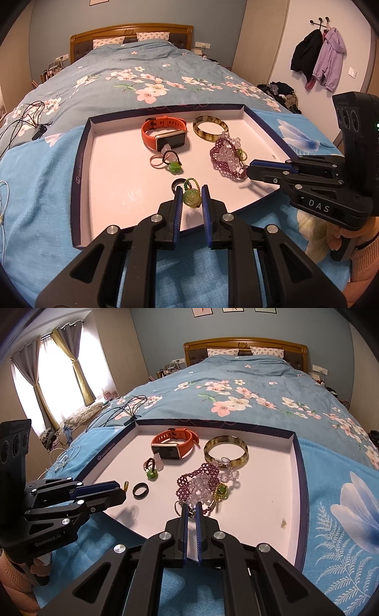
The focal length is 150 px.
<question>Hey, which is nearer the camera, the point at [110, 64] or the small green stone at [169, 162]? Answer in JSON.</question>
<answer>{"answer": "small green stone at [169, 162]"}</answer>
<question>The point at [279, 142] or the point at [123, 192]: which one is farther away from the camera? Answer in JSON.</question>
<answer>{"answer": "point at [279, 142]"}</answer>
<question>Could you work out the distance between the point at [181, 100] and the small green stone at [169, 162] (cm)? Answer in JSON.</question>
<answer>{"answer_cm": 33.0}</answer>
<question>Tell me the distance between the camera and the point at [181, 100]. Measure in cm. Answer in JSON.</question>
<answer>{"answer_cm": 45.0}</answer>
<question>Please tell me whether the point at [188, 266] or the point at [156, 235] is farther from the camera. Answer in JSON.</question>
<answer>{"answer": "point at [188, 266]"}</answer>
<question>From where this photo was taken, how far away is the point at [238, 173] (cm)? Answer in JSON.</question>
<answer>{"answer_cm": 17.9}</answer>
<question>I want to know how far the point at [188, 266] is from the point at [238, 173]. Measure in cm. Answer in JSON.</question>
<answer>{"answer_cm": 12.5}</answer>
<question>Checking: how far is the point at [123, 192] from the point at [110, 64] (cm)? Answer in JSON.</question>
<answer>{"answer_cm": 88.6}</answer>
